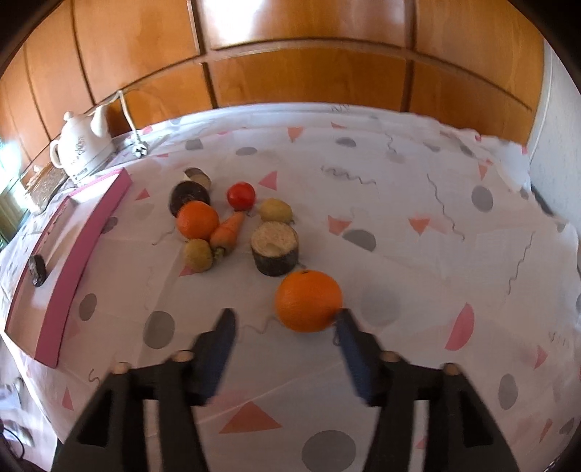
A laser rangefinder at the camera fires one pulse that strikes both the orange at (307, 298) and the carrot. Does the reflection off the orange at (307, 298) come back later? -> no
Which of the orange at (307, 298) or the tomato at (240, 195) could a straight wire from the camera reach using the shorter length? -> the orange
